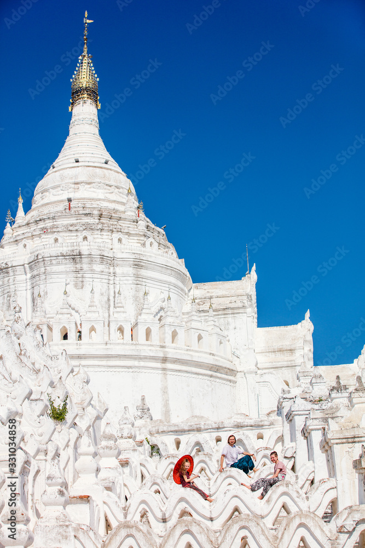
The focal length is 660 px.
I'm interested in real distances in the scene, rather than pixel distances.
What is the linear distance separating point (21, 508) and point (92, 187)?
3190 centimetres

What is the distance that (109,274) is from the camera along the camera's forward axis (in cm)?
3566

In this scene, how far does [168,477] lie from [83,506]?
6167mm

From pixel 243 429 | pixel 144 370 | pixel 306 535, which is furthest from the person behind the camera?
pixel 144 370

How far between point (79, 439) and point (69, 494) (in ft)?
9.90

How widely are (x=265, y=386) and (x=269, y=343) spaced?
4.00 m

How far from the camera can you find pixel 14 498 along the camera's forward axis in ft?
31.6

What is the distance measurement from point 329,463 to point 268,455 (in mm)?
5642

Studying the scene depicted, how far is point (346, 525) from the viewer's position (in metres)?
9.23

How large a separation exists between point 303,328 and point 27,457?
98.5 ft

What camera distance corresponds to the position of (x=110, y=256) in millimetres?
35656

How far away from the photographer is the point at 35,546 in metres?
9.39

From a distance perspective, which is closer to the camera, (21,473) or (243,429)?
(21,473)

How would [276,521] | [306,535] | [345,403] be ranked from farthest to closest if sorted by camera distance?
[345,403] → [276,521] → [306,535]

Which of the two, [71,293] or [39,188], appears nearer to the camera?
[71,293]

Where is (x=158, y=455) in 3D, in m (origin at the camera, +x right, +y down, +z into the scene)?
(-0.74, 5.60, 20.27)

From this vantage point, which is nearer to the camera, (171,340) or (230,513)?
(230,513)

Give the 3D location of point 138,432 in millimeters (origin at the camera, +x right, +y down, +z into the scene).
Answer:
(-1414, 5117, 21219)

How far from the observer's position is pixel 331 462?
11945 millimetres

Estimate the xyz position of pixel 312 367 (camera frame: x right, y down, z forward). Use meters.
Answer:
(6.92, 4.98, 35.03)

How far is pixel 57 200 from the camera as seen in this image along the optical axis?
3941 centimetres

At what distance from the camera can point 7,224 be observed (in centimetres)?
4000

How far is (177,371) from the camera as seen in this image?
1230 inches
